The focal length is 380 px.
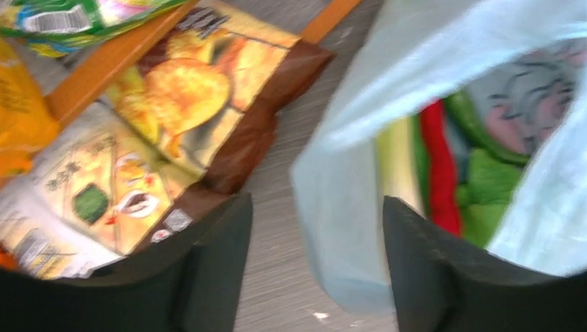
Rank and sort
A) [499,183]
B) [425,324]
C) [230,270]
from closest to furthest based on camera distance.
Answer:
1. [425,324]
2. [230,270]
3. [499,183]

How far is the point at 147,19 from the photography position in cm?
23.9

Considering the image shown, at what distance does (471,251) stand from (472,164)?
30.4 centimetres

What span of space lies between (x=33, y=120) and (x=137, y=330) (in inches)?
8.26

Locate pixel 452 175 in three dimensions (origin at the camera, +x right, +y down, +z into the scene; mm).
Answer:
(150, 9, 346)

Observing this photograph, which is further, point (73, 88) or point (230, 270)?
point (73, 88)

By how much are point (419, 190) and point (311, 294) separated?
0.15 metres

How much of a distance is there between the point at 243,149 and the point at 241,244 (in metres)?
0.22

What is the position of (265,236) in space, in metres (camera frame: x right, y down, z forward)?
(-0.028, 0.071, 0.389)

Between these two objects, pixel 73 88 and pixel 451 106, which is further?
pixel 451 106

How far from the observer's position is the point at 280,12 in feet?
1.27

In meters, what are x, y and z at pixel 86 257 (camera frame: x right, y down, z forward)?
(-0.160, 0.071, 0.306)

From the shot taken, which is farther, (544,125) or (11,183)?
(544,125)

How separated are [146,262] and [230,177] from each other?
0.28m

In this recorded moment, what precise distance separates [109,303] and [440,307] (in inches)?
2.34

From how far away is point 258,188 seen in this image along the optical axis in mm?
393

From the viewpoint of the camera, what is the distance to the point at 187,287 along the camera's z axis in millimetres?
81

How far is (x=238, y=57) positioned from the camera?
12.19 inches

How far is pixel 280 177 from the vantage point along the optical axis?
39.2 centimetres

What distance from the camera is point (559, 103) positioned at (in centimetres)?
36.2

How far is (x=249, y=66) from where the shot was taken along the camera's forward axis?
0.31 m

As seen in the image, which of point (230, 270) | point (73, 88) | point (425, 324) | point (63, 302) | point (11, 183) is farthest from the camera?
point (11, 183)

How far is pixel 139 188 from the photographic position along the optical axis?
31.4cm
